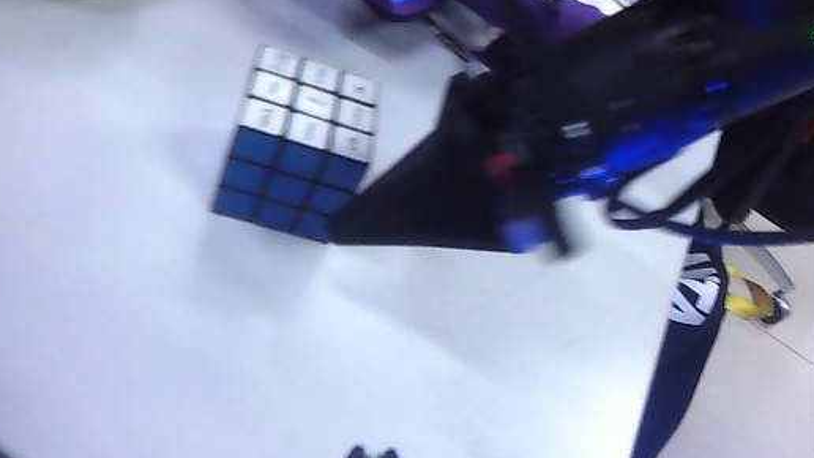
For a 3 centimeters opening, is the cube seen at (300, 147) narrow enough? No.
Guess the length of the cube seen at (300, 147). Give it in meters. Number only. 0.077
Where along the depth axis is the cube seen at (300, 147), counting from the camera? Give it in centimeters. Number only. 28.9
